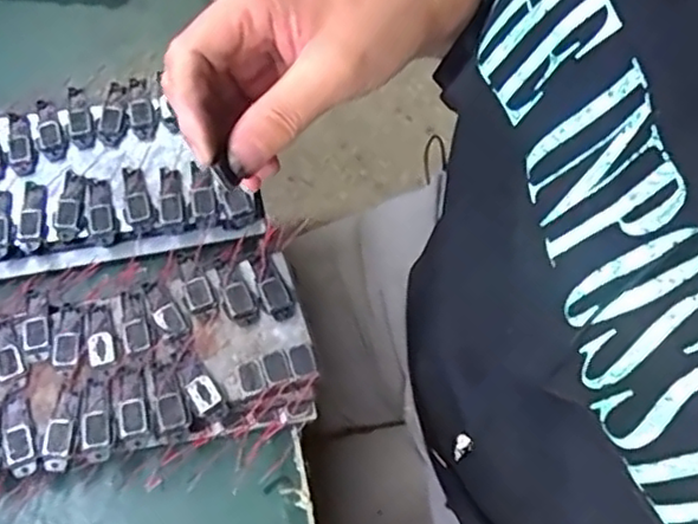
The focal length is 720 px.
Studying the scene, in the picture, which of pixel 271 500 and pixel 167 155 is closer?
pixel 271 500

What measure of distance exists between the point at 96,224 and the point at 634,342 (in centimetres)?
26.9

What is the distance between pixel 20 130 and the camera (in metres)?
0.39

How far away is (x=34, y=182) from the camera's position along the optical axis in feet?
1.26

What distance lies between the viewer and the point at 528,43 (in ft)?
0.92

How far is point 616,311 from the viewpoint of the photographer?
24.7cm

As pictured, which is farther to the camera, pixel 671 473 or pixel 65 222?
pixel 65 222

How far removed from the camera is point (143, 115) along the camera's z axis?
0.40 metres

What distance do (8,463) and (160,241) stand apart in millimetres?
134

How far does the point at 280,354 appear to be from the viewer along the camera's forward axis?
13.68 inches

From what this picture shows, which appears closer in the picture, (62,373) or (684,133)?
(684,133)

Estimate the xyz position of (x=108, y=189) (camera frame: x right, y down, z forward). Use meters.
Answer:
(-0.133, -0.040, 0.386)

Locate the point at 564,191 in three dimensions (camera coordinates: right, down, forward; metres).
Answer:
(0.080, -0.026, 0.275)

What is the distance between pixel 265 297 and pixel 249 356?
3.1 centimetres

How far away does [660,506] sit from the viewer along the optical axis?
0.24m

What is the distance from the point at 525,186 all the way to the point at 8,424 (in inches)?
10.05

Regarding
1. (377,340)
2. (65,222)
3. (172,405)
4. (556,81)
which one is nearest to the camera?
(556,81)

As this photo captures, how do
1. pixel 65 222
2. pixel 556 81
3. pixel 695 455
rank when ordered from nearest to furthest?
pixel 695 455
pixel 556 81
pixel 65 222

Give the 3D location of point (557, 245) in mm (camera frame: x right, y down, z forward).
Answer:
(77, -6, 276)

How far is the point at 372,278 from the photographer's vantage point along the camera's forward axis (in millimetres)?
527

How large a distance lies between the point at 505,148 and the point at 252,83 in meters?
0.12

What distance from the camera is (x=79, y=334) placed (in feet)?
1.13

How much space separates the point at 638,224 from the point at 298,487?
0.639ft
